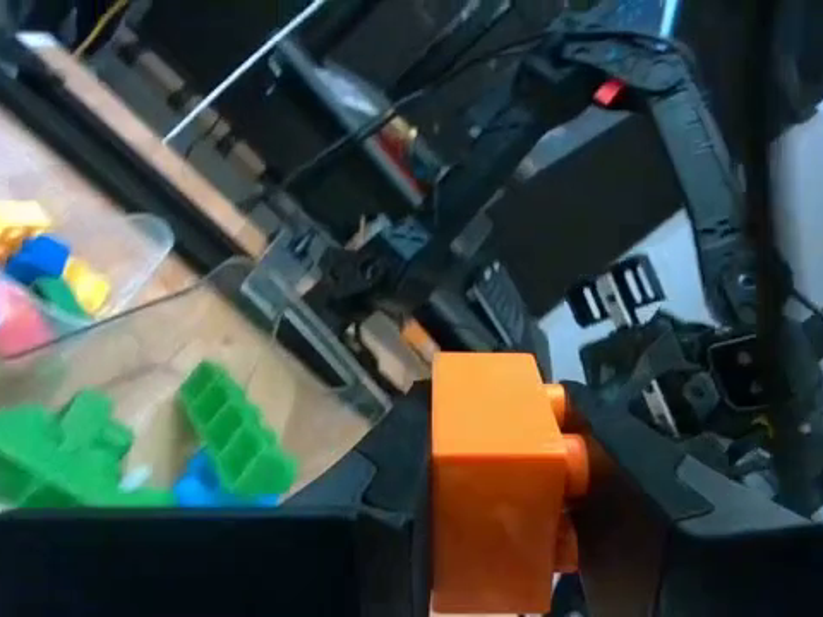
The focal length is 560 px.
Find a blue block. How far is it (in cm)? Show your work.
Location: (40, 259)
Endpoints: (26, 283), (50, 236)
Apparent size = √((50 - 26)² + (283 - 236)²) = 53 px
True size ≈ 3.4 cm
Distance from the camera = focal length · true size / apparent size = 560 · 3.4 / 53 = 35.9 cm
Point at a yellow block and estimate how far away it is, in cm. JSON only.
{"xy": [9, 221], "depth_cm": 33.7}
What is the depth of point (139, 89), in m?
2.74
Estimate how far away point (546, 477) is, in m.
0.08
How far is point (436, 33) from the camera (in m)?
2.77
